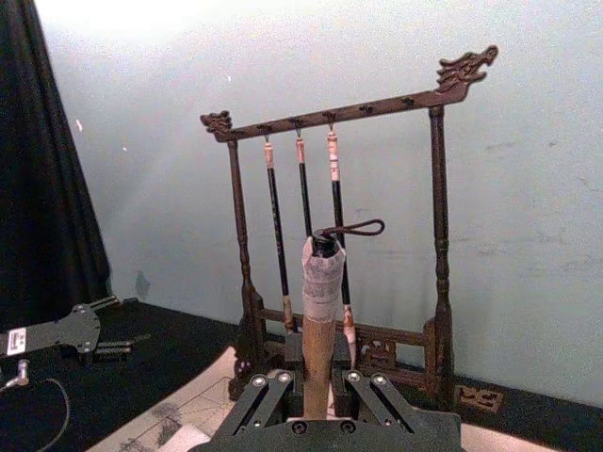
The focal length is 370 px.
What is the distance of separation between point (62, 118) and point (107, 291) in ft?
1.536

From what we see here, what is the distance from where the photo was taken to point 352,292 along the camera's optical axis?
0.559 m

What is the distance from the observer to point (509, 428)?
0.378m

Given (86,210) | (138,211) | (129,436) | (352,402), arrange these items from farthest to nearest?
1. (86,210)
2. (138,211)
3. (129,436)
4. (352,402)

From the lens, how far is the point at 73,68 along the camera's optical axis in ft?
2.877

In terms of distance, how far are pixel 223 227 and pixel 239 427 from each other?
60.3 cm

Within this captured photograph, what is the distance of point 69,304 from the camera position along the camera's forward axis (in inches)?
37.17

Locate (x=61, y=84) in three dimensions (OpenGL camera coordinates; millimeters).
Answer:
(-598, 358, -925)

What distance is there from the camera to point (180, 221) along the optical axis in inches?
30.27

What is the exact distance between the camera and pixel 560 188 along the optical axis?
38.0 centimetres

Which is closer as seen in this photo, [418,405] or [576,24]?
[576,24]

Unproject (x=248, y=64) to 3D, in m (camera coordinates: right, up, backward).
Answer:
(-0.080, 0.254, -0.578)

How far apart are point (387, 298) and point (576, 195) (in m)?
0.256

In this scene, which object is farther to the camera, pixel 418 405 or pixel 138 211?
pixel 138 211

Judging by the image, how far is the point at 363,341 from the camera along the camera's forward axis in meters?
0.418

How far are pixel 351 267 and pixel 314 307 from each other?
432 millimetres

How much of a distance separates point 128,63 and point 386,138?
1.906 ft

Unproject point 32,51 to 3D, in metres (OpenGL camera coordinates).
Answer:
(-0.656, 0.431, -0.904)

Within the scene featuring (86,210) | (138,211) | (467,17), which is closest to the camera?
(467,17)

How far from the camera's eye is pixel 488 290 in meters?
0.443

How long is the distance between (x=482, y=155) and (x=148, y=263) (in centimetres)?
74.7

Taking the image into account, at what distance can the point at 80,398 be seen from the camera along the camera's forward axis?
533 millimetres

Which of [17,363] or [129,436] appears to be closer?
[17,363]
